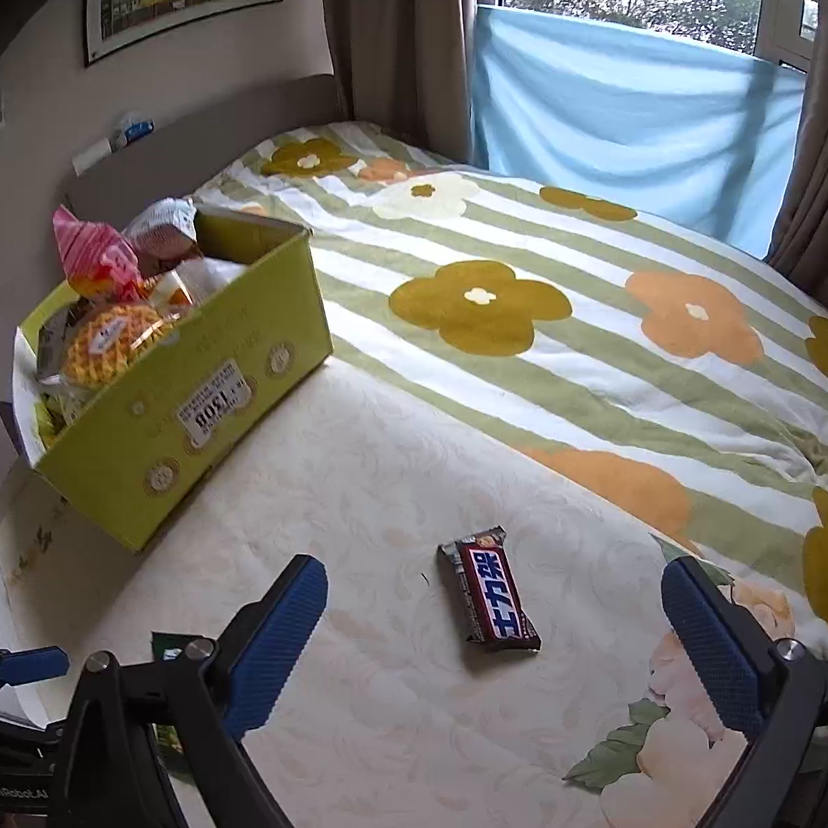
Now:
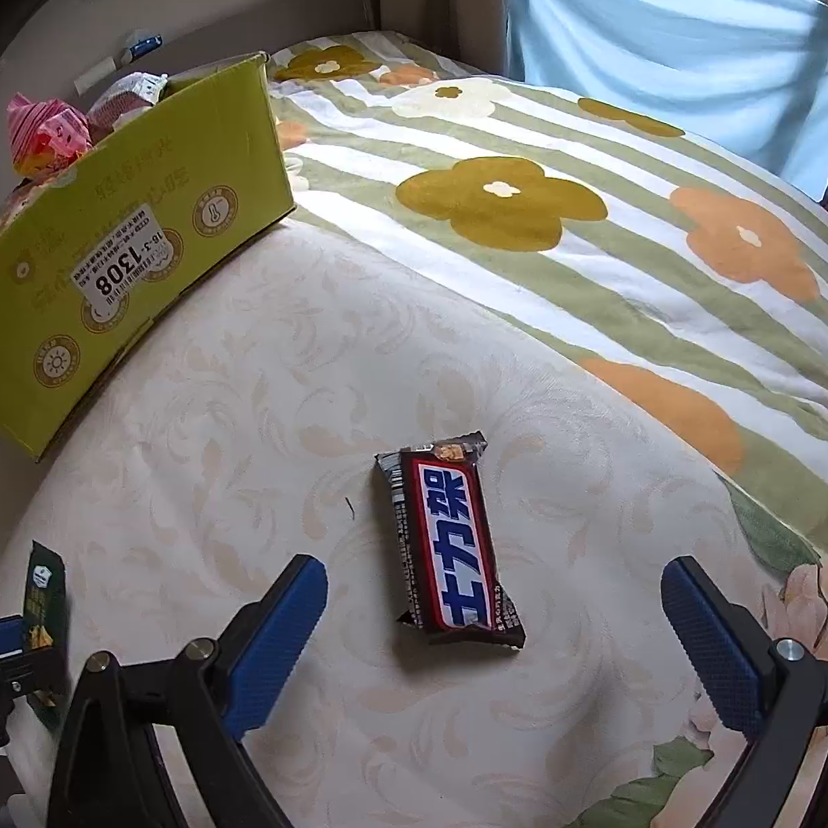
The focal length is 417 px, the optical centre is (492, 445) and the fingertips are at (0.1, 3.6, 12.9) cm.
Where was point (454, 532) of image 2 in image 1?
[495, 586]
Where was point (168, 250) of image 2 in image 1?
[247, 392]
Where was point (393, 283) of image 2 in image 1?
[425, 422]
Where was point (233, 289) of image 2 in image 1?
[299, 421]
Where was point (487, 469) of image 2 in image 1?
[508, 548]
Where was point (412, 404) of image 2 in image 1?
[455, 511]
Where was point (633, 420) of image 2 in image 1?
[594, 508]
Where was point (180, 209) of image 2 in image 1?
[256, 360]
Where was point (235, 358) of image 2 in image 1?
[318, 480]
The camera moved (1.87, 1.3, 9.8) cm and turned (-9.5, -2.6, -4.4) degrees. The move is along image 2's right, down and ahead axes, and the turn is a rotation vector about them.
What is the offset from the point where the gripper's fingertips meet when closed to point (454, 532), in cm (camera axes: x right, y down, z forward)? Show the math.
In image 1: (495, 586)
Lens distortion: small
Corrected for the turn = (495, 586) rotated by (9.5, 2.6, 4.4) degrees = (506, 513)
Parallax in x = 506 - 454 = 52 px
Pixels from centre = 506 - 492 = 14 px
Depth = (focal length × move right - pixels from centre × move ahead) / parallax = (417 × 1.87 - 14 × 9.8) / 52 = (779.79 - 137.2) / 52 = 642.59 / 52 = 12.4 cm
Right of the camera = (x - centre x) × depth / focal length = (454 - 492) × 12.4 / 417 = -1.1 cm
Down from the camera = (y - centre y) × depth / focal length = (532 - 445) × 12.4 / 417 = 2.6 cm
From the fingertips = (right, down, depth) - fingertips = (-1.1, 2.6, 12.4) - (0.1, 3.6, 12.9) = (-1.2, -1.0, -0.5) cm
Between the fingers? maybe
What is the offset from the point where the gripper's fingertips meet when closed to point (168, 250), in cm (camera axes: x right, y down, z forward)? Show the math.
In image 1: (247, 392)
Lens distortion: too large to triangulate
Depth ≈ 15.8 cm
Right of the camera ≈ -17.9 cm
Down from the camera ≈ -10.8 cm
From the fingertips = (right, down, depth) - fingertips = (-17.9, -10.8, 15.8) - (0.1, 3.6, 12.9) = (-18.0, -14.4, 2.9) cm
Between the fingers? no
